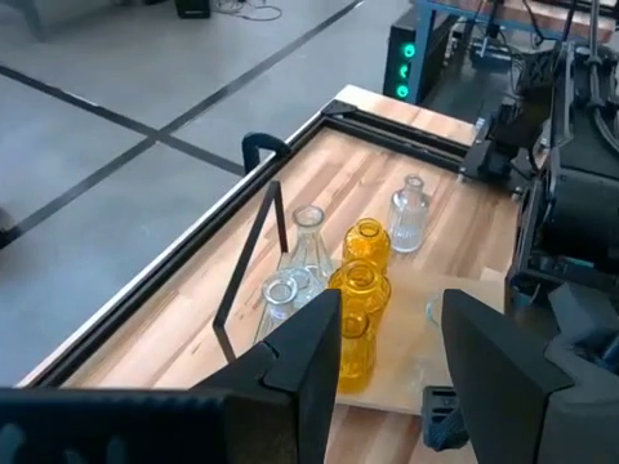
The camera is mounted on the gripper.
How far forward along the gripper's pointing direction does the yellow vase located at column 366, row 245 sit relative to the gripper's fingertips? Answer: 38.0 cm
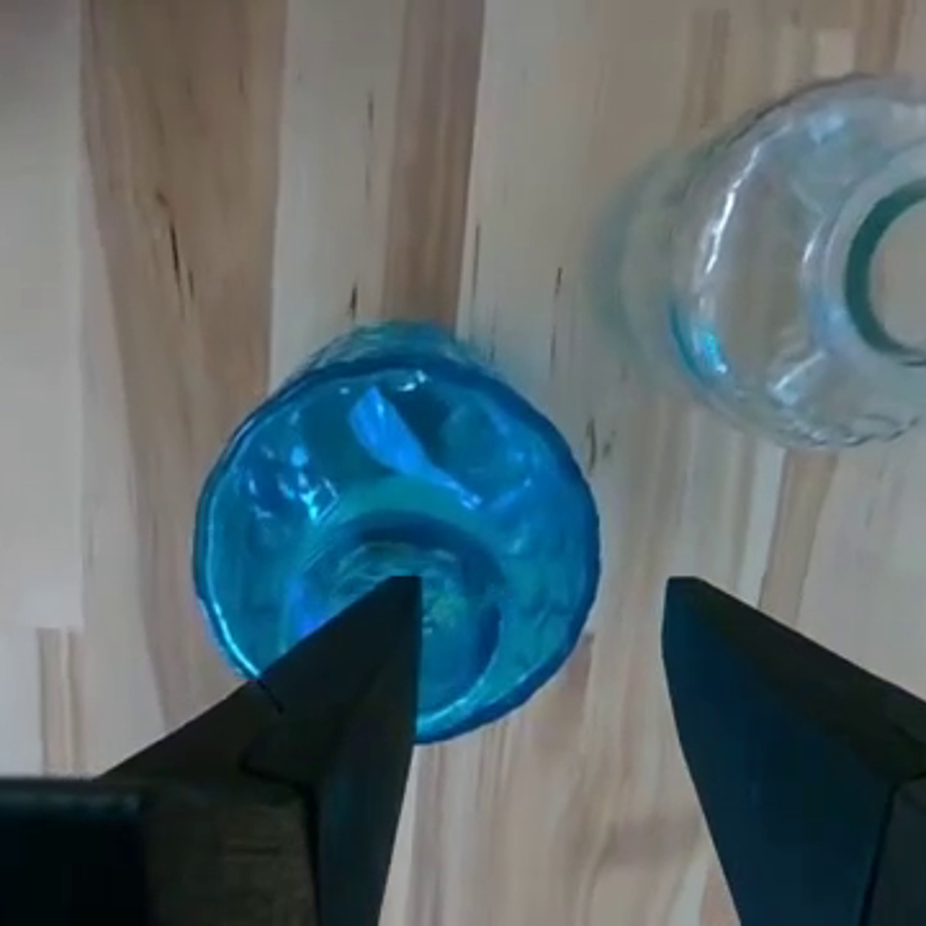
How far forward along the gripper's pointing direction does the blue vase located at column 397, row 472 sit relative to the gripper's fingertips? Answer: 1.9 cm
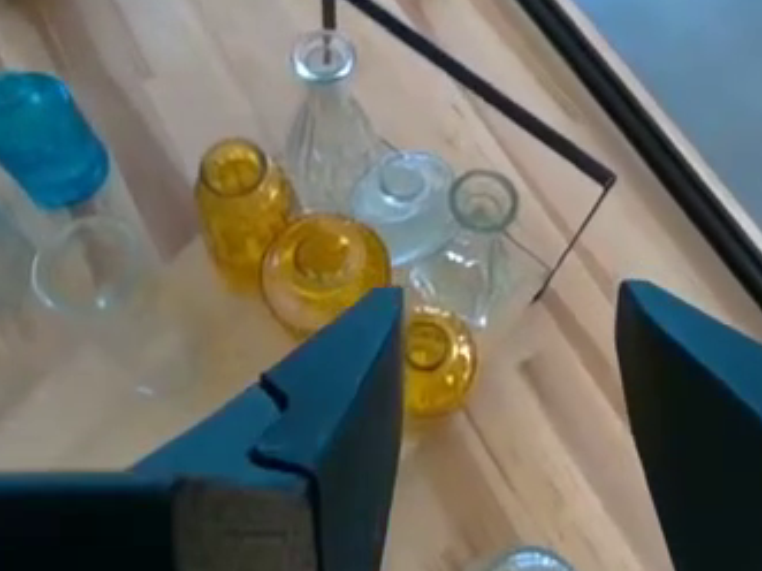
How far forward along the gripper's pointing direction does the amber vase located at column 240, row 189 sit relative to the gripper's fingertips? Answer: 27.8 cm
